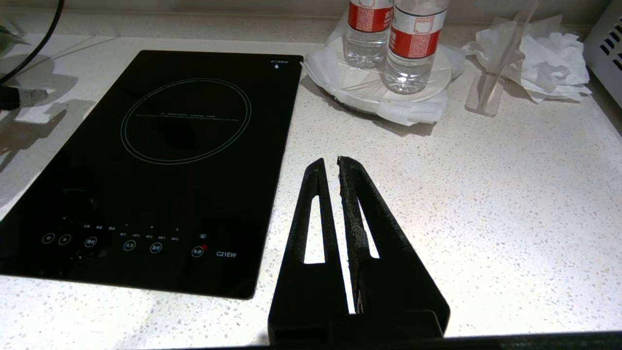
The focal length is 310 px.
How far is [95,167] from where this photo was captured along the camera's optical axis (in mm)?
399

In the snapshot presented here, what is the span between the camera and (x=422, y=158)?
405 mm

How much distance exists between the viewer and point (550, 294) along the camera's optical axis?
29.7 centimetres

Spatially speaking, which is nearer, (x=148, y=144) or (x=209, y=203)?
(x=209, y=203)

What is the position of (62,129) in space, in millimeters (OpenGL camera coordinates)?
(-360, 69, -450)

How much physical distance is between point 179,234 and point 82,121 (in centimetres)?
26.8

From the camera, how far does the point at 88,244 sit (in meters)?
0.333

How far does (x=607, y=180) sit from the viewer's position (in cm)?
37.9

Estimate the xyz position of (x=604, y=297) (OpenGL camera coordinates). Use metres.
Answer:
(0.275, -0.114, -0.295)

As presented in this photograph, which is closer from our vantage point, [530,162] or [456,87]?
[530,162]

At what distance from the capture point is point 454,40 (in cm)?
54.6

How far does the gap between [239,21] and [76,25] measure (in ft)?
1.072

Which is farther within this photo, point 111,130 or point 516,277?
point 111,130

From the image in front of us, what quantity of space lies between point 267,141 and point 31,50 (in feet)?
1.738

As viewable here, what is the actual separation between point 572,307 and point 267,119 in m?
0.399

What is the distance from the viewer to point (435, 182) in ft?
1.251

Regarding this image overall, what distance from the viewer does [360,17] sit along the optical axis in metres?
0.425

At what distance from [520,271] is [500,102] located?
0.268 m

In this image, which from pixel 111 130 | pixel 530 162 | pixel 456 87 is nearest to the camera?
pixel 530 162

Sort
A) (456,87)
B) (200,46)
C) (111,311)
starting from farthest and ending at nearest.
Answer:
(200,46) > (456,87) > (111,311)

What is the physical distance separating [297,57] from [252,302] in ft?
1.344

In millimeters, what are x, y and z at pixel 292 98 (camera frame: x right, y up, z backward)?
(-30, 118, -476)

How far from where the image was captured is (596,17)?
512mm
